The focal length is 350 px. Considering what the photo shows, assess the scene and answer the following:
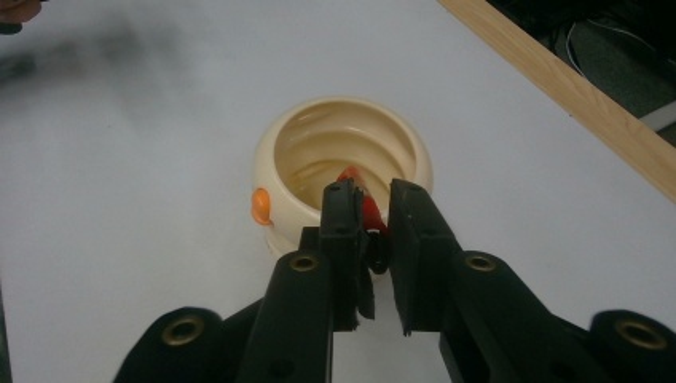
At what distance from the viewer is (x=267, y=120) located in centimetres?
32.5

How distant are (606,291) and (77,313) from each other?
14.97 inches

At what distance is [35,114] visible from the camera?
1.004 feet

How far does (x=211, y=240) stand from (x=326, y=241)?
20.6cm

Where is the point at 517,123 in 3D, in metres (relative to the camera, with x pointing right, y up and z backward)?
(0.182, 0.068, -0.349)

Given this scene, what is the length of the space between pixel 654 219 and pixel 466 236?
177 millimetres

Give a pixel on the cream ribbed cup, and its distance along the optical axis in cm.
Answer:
(298, 171), 22.9 cm

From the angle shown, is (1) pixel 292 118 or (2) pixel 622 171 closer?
(1) pixel 292 118

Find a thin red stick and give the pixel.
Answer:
[367, 209]

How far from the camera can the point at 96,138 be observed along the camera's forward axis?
0.299 metres

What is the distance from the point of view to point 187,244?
256 millimetres

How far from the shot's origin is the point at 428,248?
0.074 metres

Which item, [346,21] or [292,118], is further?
[346,21]

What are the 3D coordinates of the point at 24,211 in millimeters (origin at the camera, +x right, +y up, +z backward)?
(-236, -15, -259)

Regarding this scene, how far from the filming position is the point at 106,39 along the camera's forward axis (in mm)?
365

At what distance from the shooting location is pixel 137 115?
315 mm

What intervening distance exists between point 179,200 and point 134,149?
0.068 meters

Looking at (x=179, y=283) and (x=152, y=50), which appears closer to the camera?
(x=179, y=283)

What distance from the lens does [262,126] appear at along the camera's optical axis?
12.61 inches
